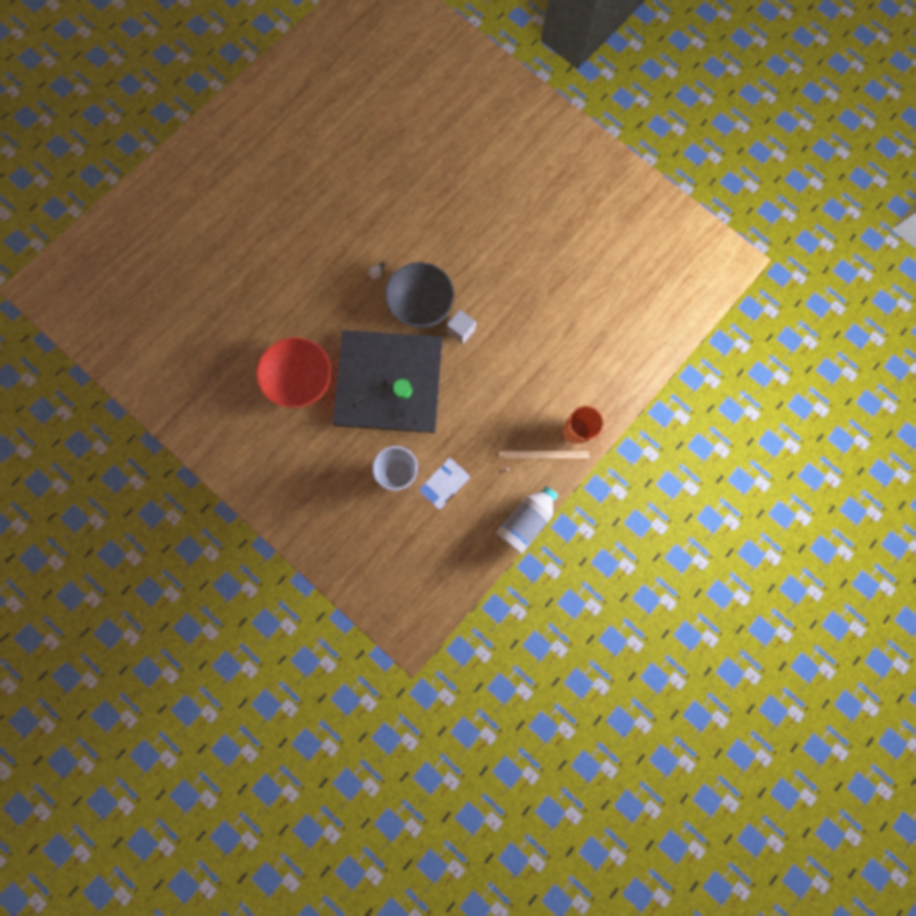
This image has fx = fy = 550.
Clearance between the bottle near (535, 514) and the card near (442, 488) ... 4.2 in
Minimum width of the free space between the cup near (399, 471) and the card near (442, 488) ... 0.9 in
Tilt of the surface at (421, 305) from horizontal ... 0°
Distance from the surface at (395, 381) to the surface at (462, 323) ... 6.8 in
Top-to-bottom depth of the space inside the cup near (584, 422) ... 3.0 in
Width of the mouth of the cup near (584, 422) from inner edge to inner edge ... 2.4 in
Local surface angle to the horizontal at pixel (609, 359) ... 0°
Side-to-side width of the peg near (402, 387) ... 1.3 in
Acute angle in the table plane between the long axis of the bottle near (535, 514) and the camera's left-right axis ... 50°
